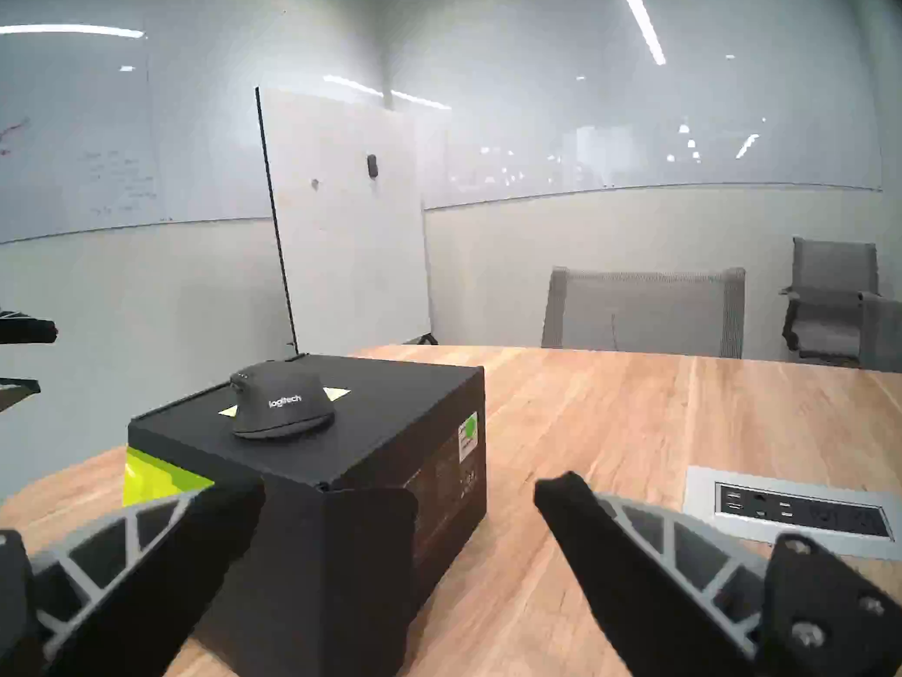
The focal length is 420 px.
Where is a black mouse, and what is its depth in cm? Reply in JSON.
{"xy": [281, 399], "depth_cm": 26.5}
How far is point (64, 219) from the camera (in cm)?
149.4
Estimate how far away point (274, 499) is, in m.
0.23
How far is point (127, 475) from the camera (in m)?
0.33
